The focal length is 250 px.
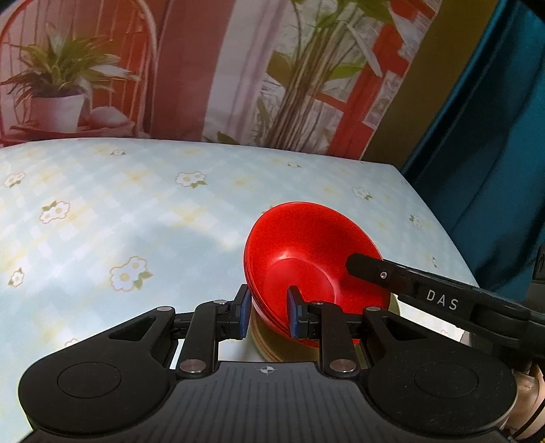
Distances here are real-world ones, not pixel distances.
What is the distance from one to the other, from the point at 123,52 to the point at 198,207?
0.332 metres

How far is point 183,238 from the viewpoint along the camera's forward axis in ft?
0.918

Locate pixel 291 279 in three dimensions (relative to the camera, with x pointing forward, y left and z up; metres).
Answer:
(0.200, -0.019, -0.042)

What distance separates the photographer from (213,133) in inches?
19.74

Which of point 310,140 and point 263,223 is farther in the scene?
point 310,140

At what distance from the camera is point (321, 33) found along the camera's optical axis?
359 mm

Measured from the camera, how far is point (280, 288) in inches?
7.49

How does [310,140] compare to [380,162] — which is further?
[380,162]

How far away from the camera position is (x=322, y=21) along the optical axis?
34.2cm

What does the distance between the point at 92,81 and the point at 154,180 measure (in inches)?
10.75

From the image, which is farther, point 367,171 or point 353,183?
point 367,171

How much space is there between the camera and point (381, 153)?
0.624 meters

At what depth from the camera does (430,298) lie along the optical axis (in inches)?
4.58

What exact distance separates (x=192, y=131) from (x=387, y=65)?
17.55 inches

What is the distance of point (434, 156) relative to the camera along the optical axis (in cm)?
58.4

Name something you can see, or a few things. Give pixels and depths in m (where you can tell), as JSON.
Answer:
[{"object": "printed backdrop", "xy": [204, 68], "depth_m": 0.389}, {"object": "desk", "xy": [136, 204], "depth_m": 0.289}, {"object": "blue curtain", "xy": [494, 136]}]

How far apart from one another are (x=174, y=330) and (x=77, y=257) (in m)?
0.213

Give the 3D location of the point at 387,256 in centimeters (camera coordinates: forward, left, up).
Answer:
(35.7, -18.4, -4.5)
